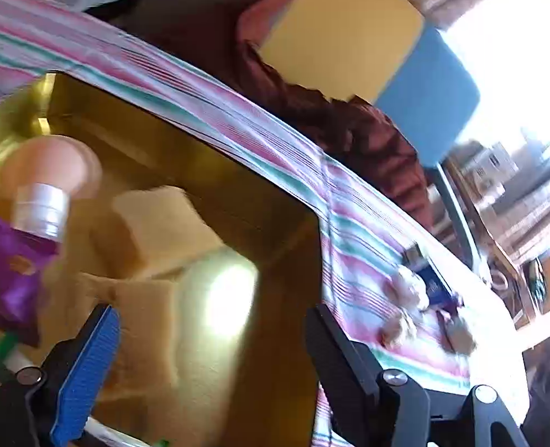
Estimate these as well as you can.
Q: Give me the range from the camera to the purple packet at pixel x=9, y=279.
(A) 40 millimetres
(B) 22 millimetres
(C) 130 millimetres
(D) 72 millimetres
A: (C)
Q: the gold tin tray at pixel x=263, y=384 further than 500 millimetres from cam
(A) No
(B) Yes
A: (A)
Q: How far off is the yellow cushion at pixel x=340, y=25 from whoever took this picture?
(A) 855 millimetres
(B) 436 millimetres
(C) 611 millimetres
A: (A)
Q: Along the viewing direction, how far away is pixel x=168, y=385?
(A) 86 millimetres
(B) 155 millimetres
A: (B)
Q: what depth is pixel x=31, y=68 at
(A) 392 millimetres
(B) 261 millimetres
(C) 589 millimetres
A: (B)
Q: From this vantage point, how far off is the peach-capped bottle at pixel x=47, y=179?
(A) 173 millimetres
(B) 118 millimetres
(C) 81 millimetres
A: (A)
Q: Tell me how far into the scene pixel x=318, y=248 sits, measured from the camera.
(A) 138 millimetres
(B) 280 millimetres
A: (B)
Q: How much extra distance from the camera does pixel x=458, y=116 have compared with pixel x=30, y=43?
(A) 113 millimetres
(B) 776 millimetres
(C) 214 millimetres
(D) 408 millimetres
A: (B)
